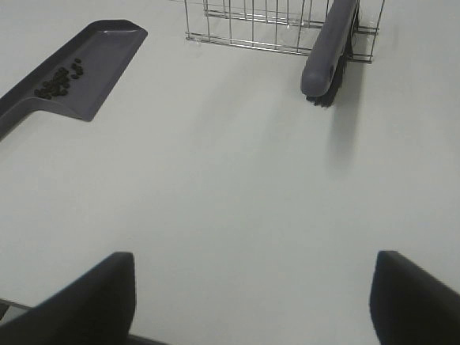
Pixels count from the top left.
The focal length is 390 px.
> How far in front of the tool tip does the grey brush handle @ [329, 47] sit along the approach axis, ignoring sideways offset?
about 32.2cm
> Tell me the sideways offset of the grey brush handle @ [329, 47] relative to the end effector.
8.4cm to the right
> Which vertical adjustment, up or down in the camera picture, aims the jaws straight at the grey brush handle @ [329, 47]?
up
